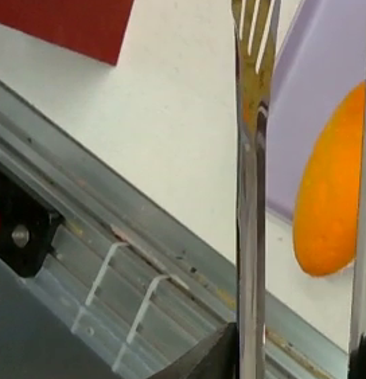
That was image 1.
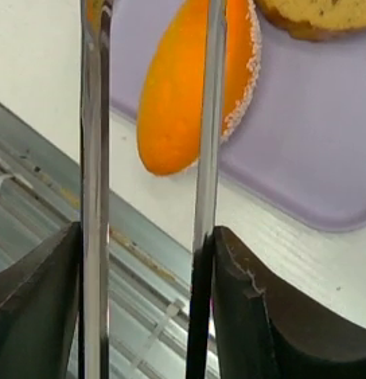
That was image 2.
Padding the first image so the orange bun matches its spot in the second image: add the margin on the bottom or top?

Bottom

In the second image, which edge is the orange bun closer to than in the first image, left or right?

Left

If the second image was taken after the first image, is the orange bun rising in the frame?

Yes

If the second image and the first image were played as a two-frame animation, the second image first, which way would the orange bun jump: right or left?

Right

